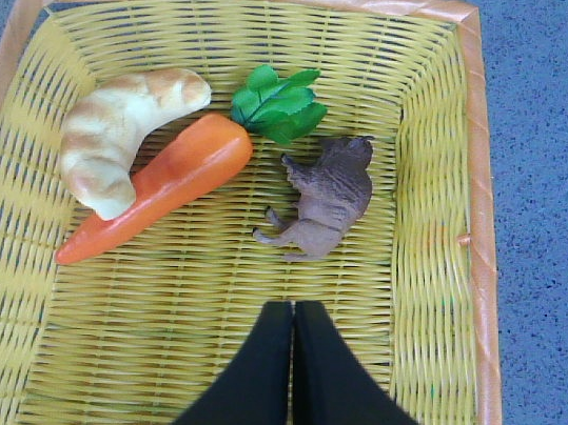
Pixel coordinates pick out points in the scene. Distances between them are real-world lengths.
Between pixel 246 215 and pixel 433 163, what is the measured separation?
0.410 feet

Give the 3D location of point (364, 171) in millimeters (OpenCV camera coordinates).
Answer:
(51, -26, 328)

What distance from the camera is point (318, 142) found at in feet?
1.169

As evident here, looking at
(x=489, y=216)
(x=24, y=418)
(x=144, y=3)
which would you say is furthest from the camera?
(x=144, y=3)

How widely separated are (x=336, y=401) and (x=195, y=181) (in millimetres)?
257

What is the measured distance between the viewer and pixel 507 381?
32.2 cm

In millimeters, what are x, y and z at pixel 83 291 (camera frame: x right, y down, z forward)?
(-127, 50, 332)

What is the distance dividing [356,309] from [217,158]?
0.129 m

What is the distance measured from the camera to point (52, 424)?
30.8 cm

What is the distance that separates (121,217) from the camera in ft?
1.030

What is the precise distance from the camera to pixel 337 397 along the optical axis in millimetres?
75

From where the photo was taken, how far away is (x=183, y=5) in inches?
13.06

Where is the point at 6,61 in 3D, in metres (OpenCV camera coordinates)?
(-0.163, -0.089, 0.312)

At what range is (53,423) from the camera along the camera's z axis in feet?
1.011

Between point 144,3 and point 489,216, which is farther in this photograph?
point 144,3

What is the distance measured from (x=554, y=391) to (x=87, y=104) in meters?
0.335

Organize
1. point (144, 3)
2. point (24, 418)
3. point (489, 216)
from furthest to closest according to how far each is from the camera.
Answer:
point (144, 3) → point (24, 418) → point (489, 216)

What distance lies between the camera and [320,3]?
1.075 feet

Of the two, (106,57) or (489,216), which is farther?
(106,57)

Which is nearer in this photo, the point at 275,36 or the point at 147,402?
the point at 147,402

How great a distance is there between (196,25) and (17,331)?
21.7 cm

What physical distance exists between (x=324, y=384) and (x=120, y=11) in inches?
12.51

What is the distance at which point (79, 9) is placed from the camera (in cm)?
33.3
